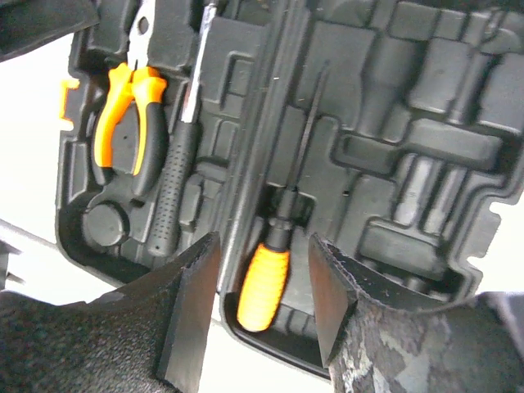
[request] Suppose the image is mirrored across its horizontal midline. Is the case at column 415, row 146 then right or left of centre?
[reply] Right.
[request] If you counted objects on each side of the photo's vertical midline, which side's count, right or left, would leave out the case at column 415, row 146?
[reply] Left.
